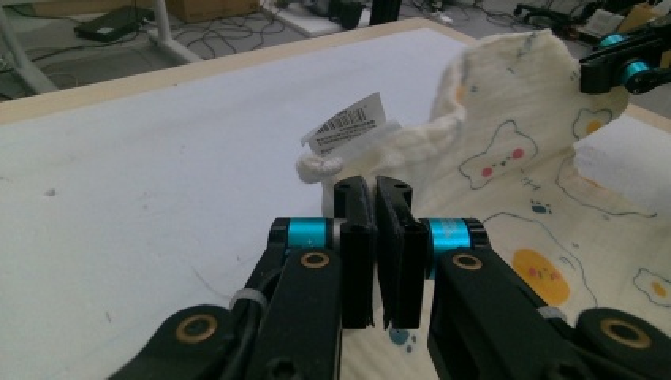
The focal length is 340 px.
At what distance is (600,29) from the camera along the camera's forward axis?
2588 mm

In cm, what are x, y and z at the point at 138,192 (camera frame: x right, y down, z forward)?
(-12.5, 0.2, 21.8)

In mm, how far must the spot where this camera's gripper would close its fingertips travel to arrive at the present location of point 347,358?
86

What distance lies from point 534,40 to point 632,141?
0.240 m

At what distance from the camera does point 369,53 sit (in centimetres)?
43.7

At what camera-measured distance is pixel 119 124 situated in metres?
0.267

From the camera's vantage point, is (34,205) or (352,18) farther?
(352,18)

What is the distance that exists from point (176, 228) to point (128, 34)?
211.1 centimetres

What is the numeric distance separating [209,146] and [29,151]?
0.119 m

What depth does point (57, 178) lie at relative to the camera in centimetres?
21.9

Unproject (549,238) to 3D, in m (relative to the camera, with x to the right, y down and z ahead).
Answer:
(0.148, 0.034, 0.234)

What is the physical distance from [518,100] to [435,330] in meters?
0.200

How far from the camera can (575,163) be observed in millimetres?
307

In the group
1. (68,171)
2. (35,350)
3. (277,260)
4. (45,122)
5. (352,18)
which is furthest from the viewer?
(352,18)

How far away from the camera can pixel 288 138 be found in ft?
0.917

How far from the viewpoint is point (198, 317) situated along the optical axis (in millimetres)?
57

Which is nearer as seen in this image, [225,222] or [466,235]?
[466,235]

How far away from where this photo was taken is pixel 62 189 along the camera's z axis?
0.699 ft

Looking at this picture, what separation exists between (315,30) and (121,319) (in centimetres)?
220.6

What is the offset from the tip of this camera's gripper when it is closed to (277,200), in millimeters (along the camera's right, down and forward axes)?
(-48, 1, 115)

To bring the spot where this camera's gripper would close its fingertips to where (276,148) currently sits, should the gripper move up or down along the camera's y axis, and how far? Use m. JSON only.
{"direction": "up", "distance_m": 0.038}

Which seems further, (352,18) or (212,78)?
(352,18)

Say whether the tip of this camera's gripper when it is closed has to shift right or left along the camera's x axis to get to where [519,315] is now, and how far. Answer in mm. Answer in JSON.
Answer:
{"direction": "right", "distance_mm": 20}

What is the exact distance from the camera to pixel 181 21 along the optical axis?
2037 millimetres

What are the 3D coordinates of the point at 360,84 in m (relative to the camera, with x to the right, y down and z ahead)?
(0.028, -0.111, 0.367)

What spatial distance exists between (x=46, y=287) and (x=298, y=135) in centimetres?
18.6

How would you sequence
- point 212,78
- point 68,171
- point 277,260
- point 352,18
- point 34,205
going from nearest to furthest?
1. point 277,260
2. point 34,205
3. point 68,171
4. point 212,78
5. point 352,18
